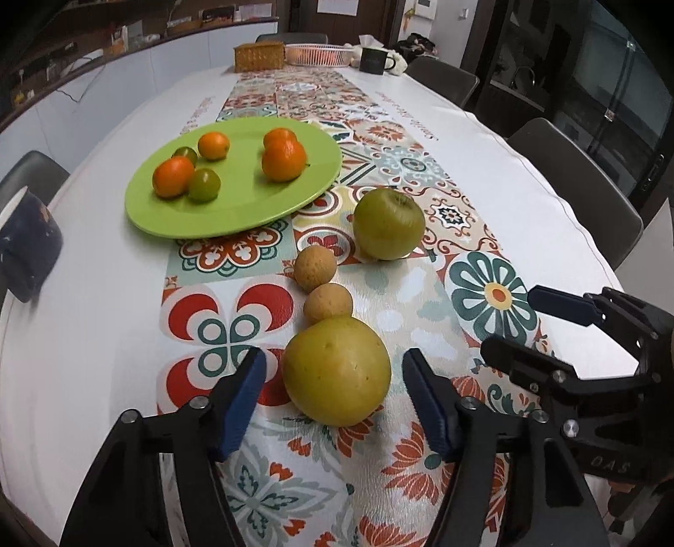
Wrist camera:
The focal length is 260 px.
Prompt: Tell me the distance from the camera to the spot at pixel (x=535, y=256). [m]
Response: 0.215

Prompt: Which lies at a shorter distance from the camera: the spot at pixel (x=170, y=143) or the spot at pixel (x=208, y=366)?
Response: spot at pixel (x=208, y=366)

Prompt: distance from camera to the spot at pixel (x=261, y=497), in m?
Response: 0.095

